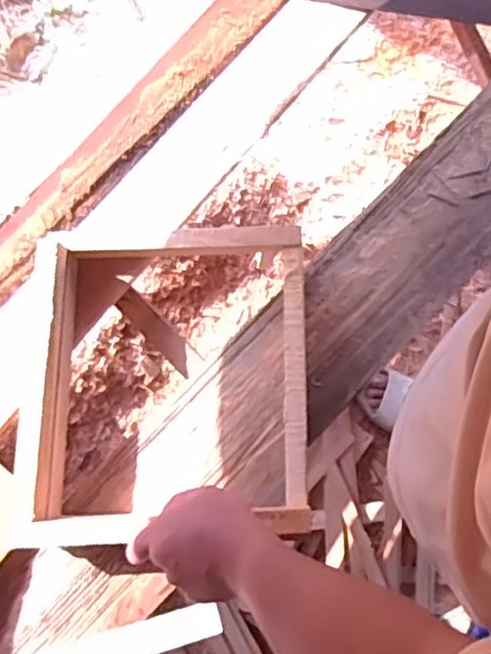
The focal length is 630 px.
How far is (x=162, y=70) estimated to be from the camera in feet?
2.637

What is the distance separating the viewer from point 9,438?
2.409ft

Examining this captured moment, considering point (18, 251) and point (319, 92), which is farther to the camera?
point (319, 92)

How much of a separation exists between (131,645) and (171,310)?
554 mm

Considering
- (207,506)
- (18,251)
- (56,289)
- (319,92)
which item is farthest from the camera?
(319,92)

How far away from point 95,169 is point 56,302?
196 mm

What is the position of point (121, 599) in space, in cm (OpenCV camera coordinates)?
(-12.8, 28.3, 72.5)

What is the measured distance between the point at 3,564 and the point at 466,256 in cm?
62.0

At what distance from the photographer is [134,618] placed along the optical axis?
720 mm

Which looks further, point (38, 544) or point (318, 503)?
point (318, 503)

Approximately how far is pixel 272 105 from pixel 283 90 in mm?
25

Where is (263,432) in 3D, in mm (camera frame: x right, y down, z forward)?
(23, 115, 742)

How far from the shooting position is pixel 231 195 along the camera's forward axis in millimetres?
1147

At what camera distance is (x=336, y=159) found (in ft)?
4.178

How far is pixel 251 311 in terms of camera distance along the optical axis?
1.180 m

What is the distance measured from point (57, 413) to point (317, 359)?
292 millimetres

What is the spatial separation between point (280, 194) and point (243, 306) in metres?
0.235

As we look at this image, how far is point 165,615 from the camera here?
0.728 meters

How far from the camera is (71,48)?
2127mm

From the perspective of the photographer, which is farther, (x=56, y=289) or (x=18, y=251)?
(x=18, y=251)

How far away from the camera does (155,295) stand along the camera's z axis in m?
1.118

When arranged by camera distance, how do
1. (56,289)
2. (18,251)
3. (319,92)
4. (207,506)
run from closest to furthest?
(207,506) < (56,289) < (18,251) < (319,92)

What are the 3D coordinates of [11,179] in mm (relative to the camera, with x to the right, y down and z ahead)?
(-743, -485, 2046)
